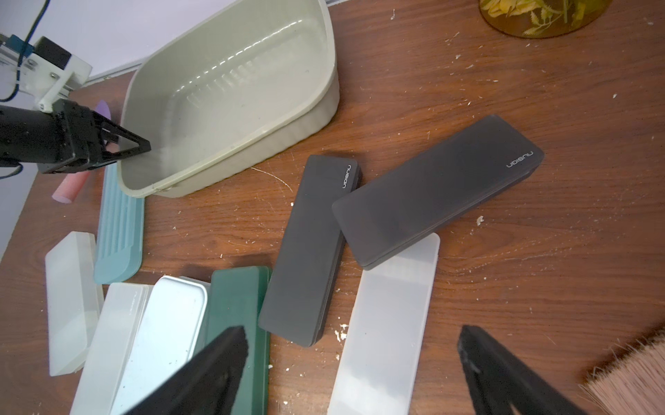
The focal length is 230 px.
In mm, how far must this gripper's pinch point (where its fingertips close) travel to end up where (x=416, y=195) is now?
158

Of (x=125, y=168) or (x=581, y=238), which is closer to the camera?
(x=581, y=238)

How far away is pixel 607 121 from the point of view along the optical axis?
9.16 inches

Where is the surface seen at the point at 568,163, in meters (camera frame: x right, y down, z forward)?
(0.228, -0.042, 0.233)

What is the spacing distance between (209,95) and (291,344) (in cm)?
41.5

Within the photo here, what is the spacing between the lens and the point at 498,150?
0.714 ft

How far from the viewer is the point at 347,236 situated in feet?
0.72

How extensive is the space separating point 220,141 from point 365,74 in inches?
9.86

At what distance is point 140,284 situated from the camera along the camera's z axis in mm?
328

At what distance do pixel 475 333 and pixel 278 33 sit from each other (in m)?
0.48

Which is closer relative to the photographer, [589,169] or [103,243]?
[589,169]

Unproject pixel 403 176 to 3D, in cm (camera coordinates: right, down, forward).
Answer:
(6.2, -3.0, 23.1)

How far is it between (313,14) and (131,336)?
0.51 m

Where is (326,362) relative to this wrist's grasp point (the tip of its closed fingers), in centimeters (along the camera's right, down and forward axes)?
(-1.6, 10.2, 15.1)

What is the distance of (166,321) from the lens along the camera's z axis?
0.931ft

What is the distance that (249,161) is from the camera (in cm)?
32.4

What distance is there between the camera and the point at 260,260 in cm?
30.3

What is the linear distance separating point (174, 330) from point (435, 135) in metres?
0.38

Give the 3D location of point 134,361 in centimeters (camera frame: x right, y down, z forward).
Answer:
(-25.0, 17.2, 28.1)

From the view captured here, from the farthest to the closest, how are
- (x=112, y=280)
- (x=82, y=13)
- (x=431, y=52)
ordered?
(x=82, y=13), (x=112, y=280), (x=431, y=52)

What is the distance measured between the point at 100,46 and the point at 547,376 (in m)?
0.88

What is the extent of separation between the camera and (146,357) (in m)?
0.28

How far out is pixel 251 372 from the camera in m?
0.24

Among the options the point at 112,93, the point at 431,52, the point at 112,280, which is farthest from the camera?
the point at 112,93

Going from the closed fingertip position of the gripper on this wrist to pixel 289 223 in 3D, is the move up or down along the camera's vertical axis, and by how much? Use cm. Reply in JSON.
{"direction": "up", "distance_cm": 3.4}

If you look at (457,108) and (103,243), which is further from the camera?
(103,243)

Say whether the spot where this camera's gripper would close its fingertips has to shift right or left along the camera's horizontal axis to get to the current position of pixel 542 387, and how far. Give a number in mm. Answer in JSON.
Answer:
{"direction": "right", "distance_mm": 55}
